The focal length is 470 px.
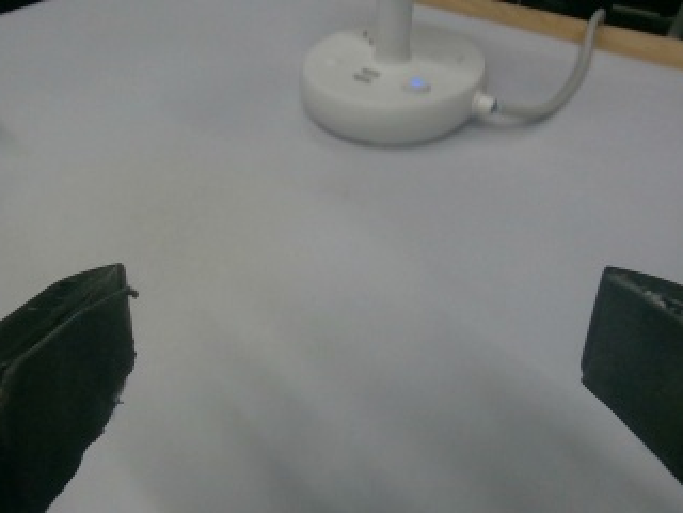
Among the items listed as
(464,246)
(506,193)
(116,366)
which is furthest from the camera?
(506,193)

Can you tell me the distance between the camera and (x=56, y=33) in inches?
16.53

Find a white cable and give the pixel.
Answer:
(560,101)

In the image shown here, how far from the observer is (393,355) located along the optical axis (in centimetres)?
18.8

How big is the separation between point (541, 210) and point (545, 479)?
0.135 metres

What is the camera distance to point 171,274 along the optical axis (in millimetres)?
218

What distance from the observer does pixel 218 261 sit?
0.223 m

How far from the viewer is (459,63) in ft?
0.949

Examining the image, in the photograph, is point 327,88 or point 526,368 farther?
point 327,88

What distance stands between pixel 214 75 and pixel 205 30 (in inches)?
3.45

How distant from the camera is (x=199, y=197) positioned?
0.255 m

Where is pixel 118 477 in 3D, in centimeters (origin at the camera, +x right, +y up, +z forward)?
(-7.8, -7.7, 15.6)

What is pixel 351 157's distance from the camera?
27.7 cm

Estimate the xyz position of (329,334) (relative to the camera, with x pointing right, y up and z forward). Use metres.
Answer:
(-0.005, -0.033, 0.195)

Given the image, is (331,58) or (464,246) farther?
(331,58)

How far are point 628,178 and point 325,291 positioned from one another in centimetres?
17.8

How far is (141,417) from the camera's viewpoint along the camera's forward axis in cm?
17.1

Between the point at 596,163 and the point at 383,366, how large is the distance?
17.9cm
